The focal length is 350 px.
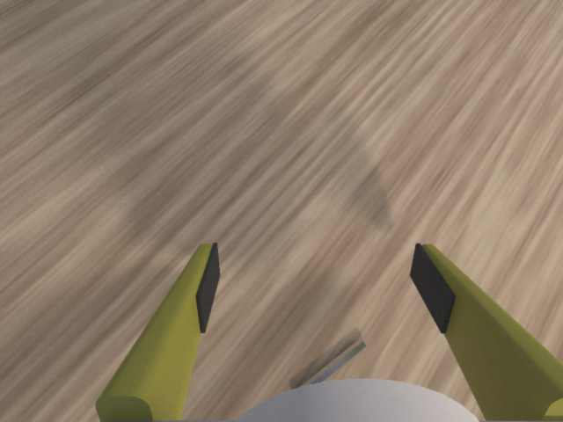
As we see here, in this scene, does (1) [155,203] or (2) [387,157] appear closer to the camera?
(1) [155,203]

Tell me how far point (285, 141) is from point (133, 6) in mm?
125

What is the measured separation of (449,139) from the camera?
205 millimetres

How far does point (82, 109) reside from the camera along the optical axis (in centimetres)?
18.2

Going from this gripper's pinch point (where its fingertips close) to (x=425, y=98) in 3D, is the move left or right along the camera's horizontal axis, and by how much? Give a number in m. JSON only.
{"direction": "right", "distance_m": 0.073}

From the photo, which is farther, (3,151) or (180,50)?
(180,50)

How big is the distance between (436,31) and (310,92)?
0.11 metres

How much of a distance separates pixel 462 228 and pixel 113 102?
0.20 m

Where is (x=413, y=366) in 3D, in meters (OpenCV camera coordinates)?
(0.060, 0.071, 0.159)

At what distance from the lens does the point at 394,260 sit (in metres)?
0.18

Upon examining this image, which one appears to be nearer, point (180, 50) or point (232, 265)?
point (232, 265)

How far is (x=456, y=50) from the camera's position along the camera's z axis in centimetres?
23.1

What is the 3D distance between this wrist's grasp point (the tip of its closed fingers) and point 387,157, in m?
0.08

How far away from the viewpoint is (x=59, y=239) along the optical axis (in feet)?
0.52

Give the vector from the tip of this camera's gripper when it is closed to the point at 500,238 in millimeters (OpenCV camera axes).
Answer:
(102, -6, 34)

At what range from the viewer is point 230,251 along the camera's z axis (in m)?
0.17

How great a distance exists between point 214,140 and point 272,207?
0.159ft

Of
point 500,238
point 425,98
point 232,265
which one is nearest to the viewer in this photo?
point 232,265

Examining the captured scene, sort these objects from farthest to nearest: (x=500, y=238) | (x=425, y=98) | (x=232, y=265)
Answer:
(x=425, y=98)
(x=500, y=238)
(x=232, y=265)

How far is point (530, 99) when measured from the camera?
8.82 inches

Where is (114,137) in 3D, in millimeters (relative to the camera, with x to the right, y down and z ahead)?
(-85, -38, 179)

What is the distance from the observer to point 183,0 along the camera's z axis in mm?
216

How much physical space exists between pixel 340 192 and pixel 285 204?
0.03 meters

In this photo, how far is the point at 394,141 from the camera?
20.0 cm

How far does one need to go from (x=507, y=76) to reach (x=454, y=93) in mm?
43

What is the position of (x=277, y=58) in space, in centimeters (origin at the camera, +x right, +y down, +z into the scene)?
(-0.2, -9.1, 21.0)
